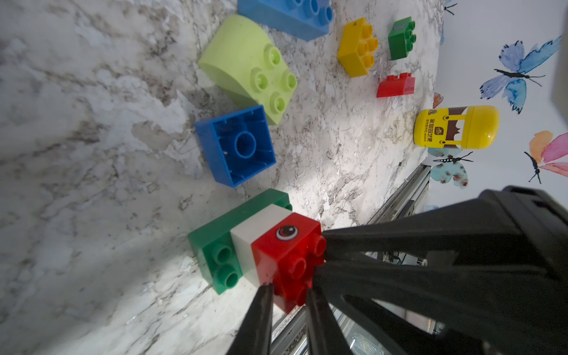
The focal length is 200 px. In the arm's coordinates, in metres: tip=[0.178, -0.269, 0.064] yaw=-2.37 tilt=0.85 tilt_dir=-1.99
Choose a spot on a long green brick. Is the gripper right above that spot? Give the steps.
Long green brick: pixel (214, 239)
Going straight down, the gripper lands at: (286, 293)
Error right in the image ~ -0.017 m
Error up in the image ~ 0.020 m
Image right, in the arm's axes = (cos(yaw), sin(yaw)) = (cos(-2.37), sin(-2.37)) = (-0.717, -0.697)
Image up, in the arm's axes = (-sin(yaw), cos(yaw)) = (0.697, -0.717)
Move = error right * image right + error up * image up = -0.017 * (-0.717, -0.697) + 0.020 * (0.697, -0.717) = (0.026, -0.002) m
New position = tip + move = (0.178, -0.269) + (0.026, -0.002) = (0.204, -0.271) m
Distance to move = sqrt(0.026**2 + (-0.002)**2) = 0.026 m
Lined up (within 0.02 m)? 0.026 >= 0.02, so no
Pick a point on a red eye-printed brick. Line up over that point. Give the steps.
Red eye-printed brick: pixel (285, 255)
Going straight down, the gripper lands at: (286, 293)
Error right in the image ~ -0.005 m
Error up in the image ~ 0.022 m
Image right, in the arm's axes = (cos(yaw), sin(yaw)) = (cos(-2.37), sin(-2.37)) = (-0.717, -0.697)
Image up, in the arm's axes = (-sin(yaw), cos(yaw)) = (0.697, -0.717)
Move = error right * image right + error up * image up = -0.005 * (-0.717, -0.697) + 0.022 * (0.697, -0.717) = (0.019, -0.012) m
New position = tip + move = (0.178, -0.269) + (0.019, -0.012) = (0.197, -0.281) m
Distance to move = sqrt(0.019**2 + (-0.012)**2) = 0.022 m
Already lined up (within 0.02 m)? 0.022 >= 0.02, so no
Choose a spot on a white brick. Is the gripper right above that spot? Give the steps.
White brick: pixel (246, 243)
Going straight down, the gripper lands at: (286, 293)
Error right in the image ~ -0.009 m
Error up in the image ~ 0.021 m
Image right, in the arm's axes = (cos(yaw), sin(yaw)) = (cos(-2.37), sin(-2.37)) = (-0.717, -0.697)
Image up, in the arm's axes = (-sin(yaw), cos(yaw)) = (0.697, -0.717)
Move = error right * image right + error up * image up = -0.009 * (-0.717, -0.697) + 0.021 * (0.697, -0.717) = (0.021, -0.009) m
New position = tip + move = (0.178, -0.269) + (0.021, -0.009) = (0.199, -0.278) m
Distance to move = sqrt(0.021**2 + (-0.009)**2) = 0.023 m
Lined up (within 0.02 m)? 0.023 >= 0.02, so no
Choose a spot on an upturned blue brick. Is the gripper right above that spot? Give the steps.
Upturned blue brick: pixel (235, 145)
Going straight down, the gripper lands at: (286, 293)
Error right in the image ~ -0.004 m
Error up in the image ~ 0.064 m
Image right, in the arm's axes = (cos(yaw), sin(yaw)) = (cos(-2.37), sin(-2.37)) = (-0.717, -0.697)
Image up, in the arm's axes = (-sin(yaw), cos(yaw)) = (0.697, -0.717)
Move = error right * image right + error up * image up = -0.004 * (-0.717, -0.697) + 0.064 * (0.697, -0.717) = (0.047, -0.043) m
New position = tip + move = (0.178, -0.269) + (0.047, -0.043) = (0.225, -0.312) m
Distance to move = sqrt(0.047**2 + (-0.043)**2) = 0.064 m
Lined up (within 0.02 m)? 0.064 >= 0.02, so no
